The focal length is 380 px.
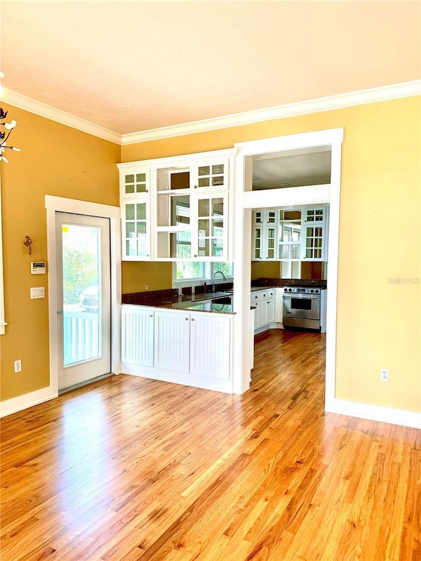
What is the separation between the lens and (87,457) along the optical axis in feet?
9.30

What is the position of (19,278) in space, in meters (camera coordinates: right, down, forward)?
(-1.83, -0.02, 3.66)

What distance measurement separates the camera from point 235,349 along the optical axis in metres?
4.14

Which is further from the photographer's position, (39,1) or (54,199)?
(54,199)

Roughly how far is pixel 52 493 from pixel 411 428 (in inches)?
115

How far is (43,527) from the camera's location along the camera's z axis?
6.90 ft

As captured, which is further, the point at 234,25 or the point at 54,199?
the point at 54,199

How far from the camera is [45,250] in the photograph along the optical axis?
3.88 metres

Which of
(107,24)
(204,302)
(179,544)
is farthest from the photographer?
(204,302)

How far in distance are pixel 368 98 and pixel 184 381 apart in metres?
3.46

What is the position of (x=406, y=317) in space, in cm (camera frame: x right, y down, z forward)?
(172, 32, 336)

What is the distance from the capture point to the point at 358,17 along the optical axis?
2314 mm

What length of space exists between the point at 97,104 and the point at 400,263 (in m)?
3.21

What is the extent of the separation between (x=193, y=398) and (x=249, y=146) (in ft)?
8.93

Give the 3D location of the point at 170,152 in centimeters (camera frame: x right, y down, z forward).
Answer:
(-48, -152, 450)

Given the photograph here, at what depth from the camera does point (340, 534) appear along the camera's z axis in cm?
206

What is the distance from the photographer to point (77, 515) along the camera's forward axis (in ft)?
7.23

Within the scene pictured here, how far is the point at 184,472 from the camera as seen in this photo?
105 inches

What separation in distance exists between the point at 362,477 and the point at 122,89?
3.62 m

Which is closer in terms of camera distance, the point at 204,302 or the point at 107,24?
the point at 107,24

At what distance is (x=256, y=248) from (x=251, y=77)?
16.5 feet

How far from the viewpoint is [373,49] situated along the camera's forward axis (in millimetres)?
2676

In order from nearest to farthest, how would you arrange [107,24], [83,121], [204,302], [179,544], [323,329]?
1. [179,544]
2. [107,24]
3. [83,121]
4. [204,302]
5. [323,329]
